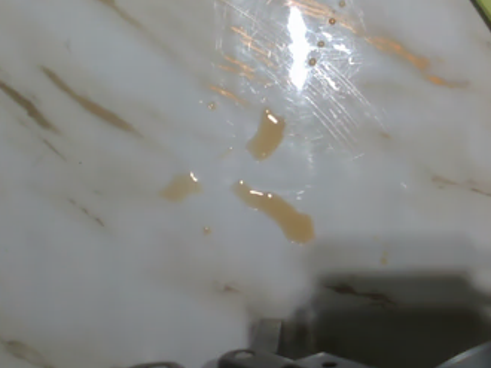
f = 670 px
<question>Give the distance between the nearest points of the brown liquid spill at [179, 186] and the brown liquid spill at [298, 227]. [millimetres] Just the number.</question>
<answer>21</answer>
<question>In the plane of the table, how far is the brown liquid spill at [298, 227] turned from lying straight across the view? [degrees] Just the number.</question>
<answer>40</answer>
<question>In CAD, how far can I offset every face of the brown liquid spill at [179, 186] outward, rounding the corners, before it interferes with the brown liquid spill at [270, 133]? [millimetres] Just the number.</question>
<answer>38</answer>
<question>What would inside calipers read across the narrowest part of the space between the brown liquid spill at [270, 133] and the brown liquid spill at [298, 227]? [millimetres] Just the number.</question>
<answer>18</answer>
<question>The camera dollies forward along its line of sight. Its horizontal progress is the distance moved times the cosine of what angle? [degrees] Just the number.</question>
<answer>84</answer>
